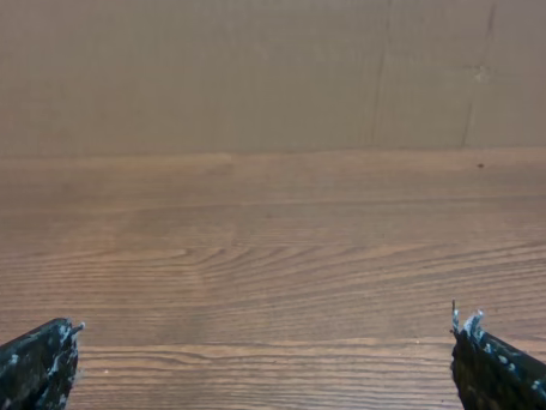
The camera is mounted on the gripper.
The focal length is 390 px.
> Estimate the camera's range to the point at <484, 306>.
Approx. 32.7 centimetres.
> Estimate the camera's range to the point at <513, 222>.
Approx. 43.3 centimetres.
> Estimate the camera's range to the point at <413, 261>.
Approx. 37.9 centimetres.
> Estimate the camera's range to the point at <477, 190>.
Approx. 50.0 centimetres.
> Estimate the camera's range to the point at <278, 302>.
Approx. 33.6 centimetres.
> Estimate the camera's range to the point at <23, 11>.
Approx. 52.0 centimetres.
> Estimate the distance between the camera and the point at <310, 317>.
Approx. 32.0 centimetres.
